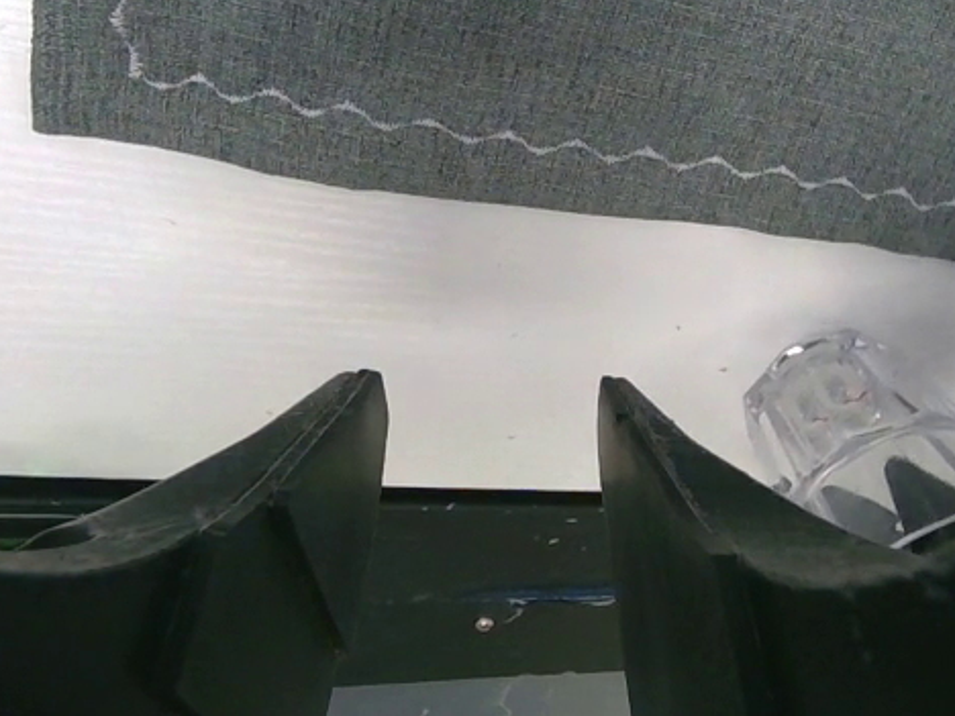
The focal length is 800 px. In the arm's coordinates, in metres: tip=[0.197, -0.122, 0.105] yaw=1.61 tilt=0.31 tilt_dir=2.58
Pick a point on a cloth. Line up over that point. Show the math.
Cloth: at (856, 21)
Where the gripper would land: (439, 150)
Error right in the image ≈ 0.121 m
Error up in the image ≈ 0.030 m
Image right, in the arm's axes = (cos(yaw), sin(yaw)) = (cos(1.61), sin(1.61)) = (-0.039, 0.999)
Image up, in the arm's axes = (-sin(yaw), cos(yaw)) = (-0.999, -0.039)
Move = error right × image right + error up × image up = 0.121 × (-0.039, 0.999) + 0.030 × (-0.999, -0.039) = (-0.035, 0.120) m
New position = tip + move = (0.197, -0.122) + (-0.035, 0.120) = (0.162, -0.002) m
Length of the move = √((-0.035)² + 0.120²) = 0.125 m
Lined up before moving (within 0.02 m)? 0.125 ≥ 0.02, so no
